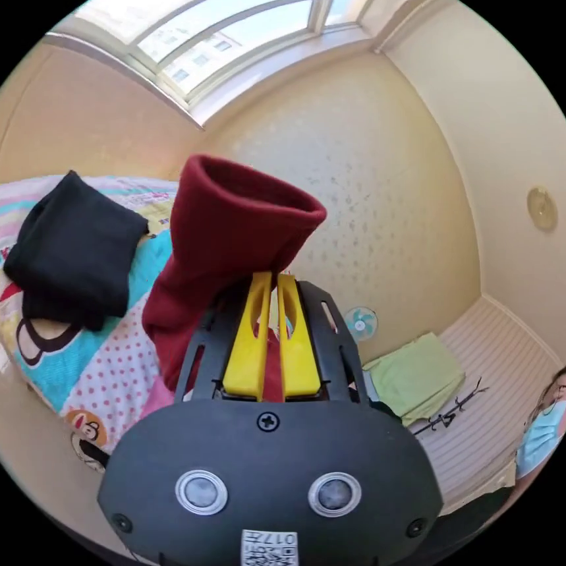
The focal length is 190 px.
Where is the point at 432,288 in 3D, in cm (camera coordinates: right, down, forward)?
(212.8, 9.9, 215.7)

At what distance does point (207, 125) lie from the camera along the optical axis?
1147 mm

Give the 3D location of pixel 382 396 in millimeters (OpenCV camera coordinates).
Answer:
(1388, 1584, 2104)

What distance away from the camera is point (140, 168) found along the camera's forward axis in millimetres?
1001

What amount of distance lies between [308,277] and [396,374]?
197.3 centimetres

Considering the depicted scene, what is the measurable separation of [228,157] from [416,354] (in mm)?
3508

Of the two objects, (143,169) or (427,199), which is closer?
(143,169)

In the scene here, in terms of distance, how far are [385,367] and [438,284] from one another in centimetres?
144.0

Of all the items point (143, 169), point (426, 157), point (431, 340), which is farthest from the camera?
point (431, 340)

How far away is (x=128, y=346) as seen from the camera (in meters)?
0.32

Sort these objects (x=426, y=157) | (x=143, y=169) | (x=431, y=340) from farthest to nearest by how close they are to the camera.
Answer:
(x=431, y=340)
(x=426, y=157)
(x=143, y=169)

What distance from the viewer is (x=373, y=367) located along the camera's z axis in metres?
2.53

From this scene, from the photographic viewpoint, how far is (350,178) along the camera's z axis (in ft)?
5.27

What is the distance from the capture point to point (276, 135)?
4.655ft

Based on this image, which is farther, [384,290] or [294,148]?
[384,290]

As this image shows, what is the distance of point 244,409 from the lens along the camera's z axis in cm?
5.0

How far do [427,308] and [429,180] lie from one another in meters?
1.78

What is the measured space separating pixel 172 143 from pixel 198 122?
10.50 inches

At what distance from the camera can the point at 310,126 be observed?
1.38m

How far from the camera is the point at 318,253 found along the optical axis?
1932mm

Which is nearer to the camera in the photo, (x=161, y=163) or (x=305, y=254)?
(x=161, y=163)

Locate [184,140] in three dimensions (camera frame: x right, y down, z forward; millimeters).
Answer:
(-805, -1169, 1117)

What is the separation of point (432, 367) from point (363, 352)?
43.04 inches
